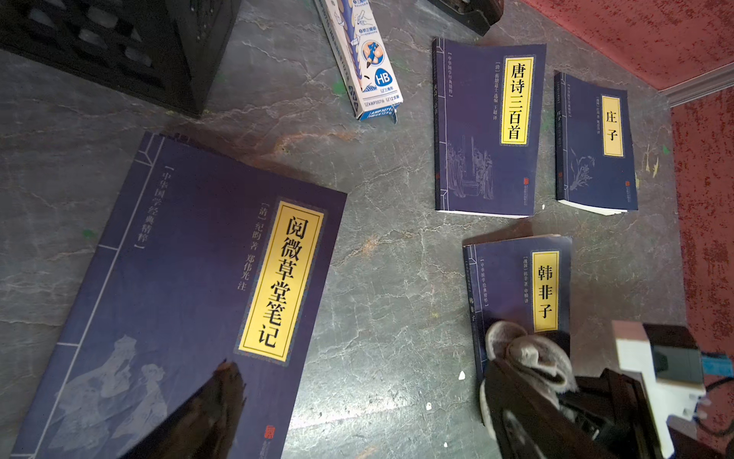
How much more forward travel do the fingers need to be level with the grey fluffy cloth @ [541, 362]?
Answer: 107 millimetres.
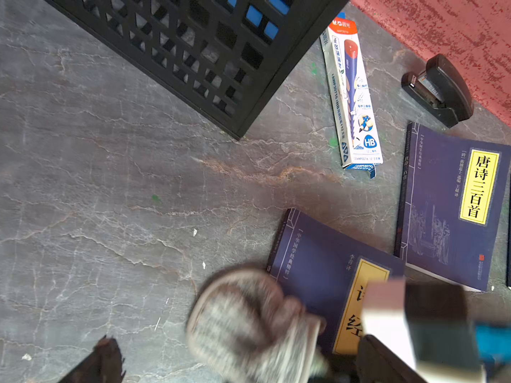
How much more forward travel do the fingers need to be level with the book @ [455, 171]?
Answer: 251 millimetres.
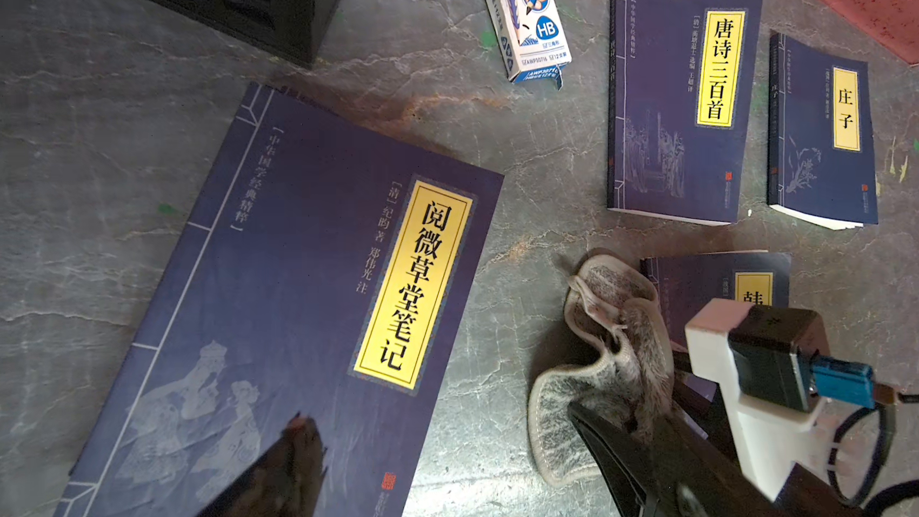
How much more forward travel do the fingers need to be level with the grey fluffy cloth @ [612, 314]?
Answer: 154 millimetres.
